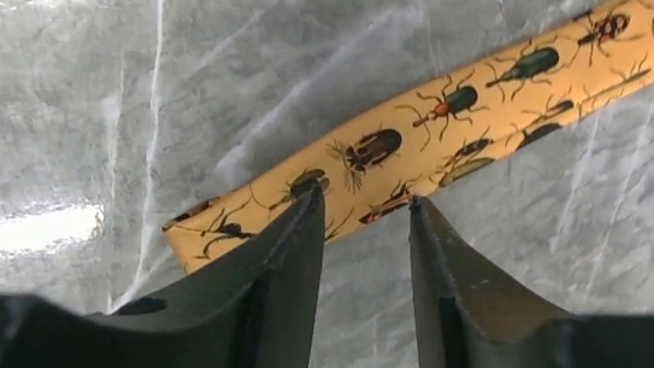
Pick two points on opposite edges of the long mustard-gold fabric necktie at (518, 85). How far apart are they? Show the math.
Real size ≈ 4.0 cm
Edge pixels: (501, 51), (542, 135)
Size in pixels = sqrt((542 - 501)^2 + (135 - 51)^2) = 93 px
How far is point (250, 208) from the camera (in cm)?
18.8
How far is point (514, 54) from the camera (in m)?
0.221
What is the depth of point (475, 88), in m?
0.215
